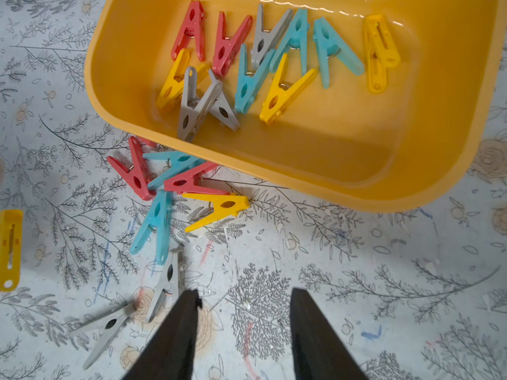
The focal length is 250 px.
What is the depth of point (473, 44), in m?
0.14
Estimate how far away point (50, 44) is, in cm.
27.8
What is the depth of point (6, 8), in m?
0.30
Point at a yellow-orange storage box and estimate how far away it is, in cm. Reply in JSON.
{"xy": [315, 186], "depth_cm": 13.3}
